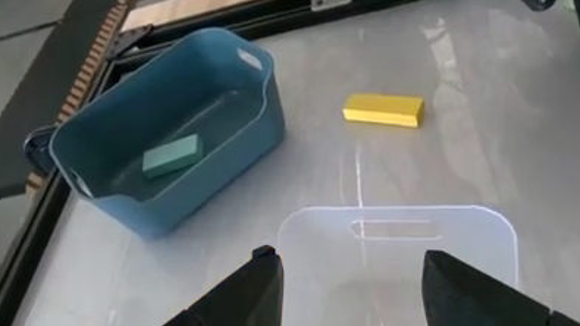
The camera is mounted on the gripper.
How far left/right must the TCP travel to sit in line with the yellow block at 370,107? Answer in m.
0.045 meters right.

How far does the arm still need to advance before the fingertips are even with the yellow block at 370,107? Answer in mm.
The yellow block at 370,107 is 351 millimeters ahead.

